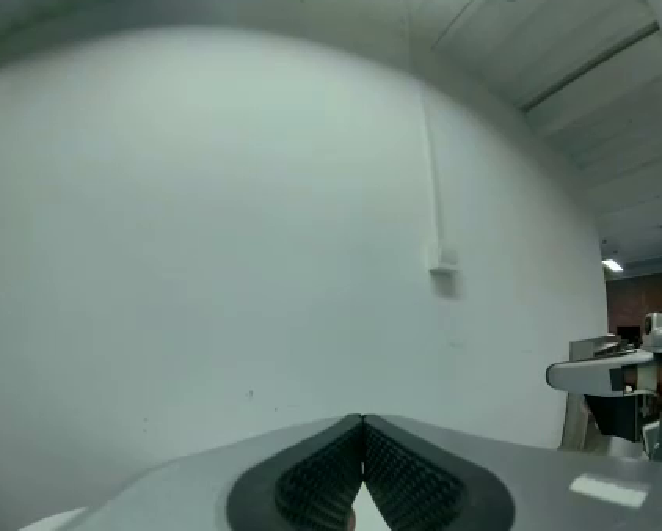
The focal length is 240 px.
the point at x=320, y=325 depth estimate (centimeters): 55
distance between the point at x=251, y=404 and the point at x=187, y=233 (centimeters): 41
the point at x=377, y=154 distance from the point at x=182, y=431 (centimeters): 90
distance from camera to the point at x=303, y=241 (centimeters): 58
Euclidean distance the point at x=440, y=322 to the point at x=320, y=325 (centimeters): 36
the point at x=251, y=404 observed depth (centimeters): 46
